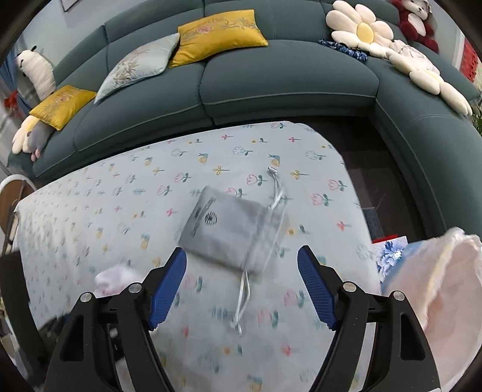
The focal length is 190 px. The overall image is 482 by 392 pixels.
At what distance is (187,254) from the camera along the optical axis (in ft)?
0.613

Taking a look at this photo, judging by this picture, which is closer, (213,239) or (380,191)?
(213,239)

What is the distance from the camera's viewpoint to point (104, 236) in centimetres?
21.3

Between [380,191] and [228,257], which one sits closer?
[228,257]

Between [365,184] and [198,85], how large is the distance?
0.769 metres

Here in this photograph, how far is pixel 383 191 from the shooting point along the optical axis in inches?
25.32

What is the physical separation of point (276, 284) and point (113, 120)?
2.644 ft

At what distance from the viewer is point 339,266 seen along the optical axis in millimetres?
157

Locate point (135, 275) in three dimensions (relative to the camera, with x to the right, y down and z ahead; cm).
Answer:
(-12.0, 8.2, 17.6)

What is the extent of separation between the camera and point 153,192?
23.6 centimetres

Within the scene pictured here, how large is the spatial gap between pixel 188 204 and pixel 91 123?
80.1cm

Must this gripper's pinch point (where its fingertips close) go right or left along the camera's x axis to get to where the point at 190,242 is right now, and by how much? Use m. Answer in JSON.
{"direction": "left", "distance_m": 0.053}

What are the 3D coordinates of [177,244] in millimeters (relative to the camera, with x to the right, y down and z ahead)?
(-70, 46, 194)

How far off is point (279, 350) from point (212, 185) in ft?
0.644

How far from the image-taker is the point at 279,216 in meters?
0.185

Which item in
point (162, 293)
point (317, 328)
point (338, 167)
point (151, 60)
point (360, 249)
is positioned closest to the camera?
point (162, 293)

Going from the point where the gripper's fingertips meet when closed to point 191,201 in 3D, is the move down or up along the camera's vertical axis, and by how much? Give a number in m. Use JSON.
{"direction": "up", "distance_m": 0.039}

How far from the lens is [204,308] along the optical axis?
0.514 ft

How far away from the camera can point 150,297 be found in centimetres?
6.8

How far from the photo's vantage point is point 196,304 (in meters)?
0.160

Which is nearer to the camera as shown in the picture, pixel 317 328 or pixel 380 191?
pixel 317 328

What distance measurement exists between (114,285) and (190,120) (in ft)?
2.032

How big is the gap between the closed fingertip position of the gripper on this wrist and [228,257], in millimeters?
43

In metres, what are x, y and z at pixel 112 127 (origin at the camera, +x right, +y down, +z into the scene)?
(-0.538, -0.312, 0.590)

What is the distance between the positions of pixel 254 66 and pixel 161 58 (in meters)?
0.432

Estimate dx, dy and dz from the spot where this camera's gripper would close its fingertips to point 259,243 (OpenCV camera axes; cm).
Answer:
(1.5, 0.2, 4.3)

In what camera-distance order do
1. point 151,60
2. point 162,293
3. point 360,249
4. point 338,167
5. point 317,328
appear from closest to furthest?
point 162,293
point 317,328
point 360,249
point 338,167
point 151,60
